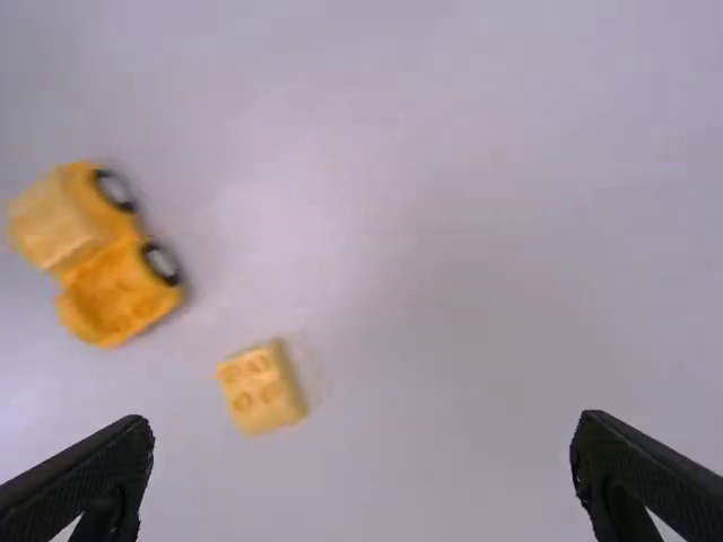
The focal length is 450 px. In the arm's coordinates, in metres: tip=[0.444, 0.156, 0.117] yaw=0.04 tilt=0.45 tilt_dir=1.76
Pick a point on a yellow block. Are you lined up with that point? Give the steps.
Yellow block: pixel (257, 378)
Going straight down, the gripper lands at: (385, 336)
Gap right in the picture ≈ -0.068 m
Gap up in the picture ≈ -0.020 m
Picture right, in the arm's axes = (cos(yaw), sin(yaw)) = (cos(0.04), sin(0.04)) = (0.999, 0.040)
Picture up, in the arm's axes = (-sin(yaw), cos(yaw)) = (-0.040, 0.999)
Move = gap right × picture right + gap up × picture up = -0.068 × (0.999, 0.040) + (-0.020) × (-0.040, 0.999) = (-0.067, -0.023) m
Goal = tip + move = (0.444, 0.156) + (-0.067, -0.023) = (0.377, 0.133) m
Distance to move = √((-0.067)² + (-0.023)²) = 0.071 m
Lined up (within 0.02 m)? 0.071 ≥ 0.02, so no
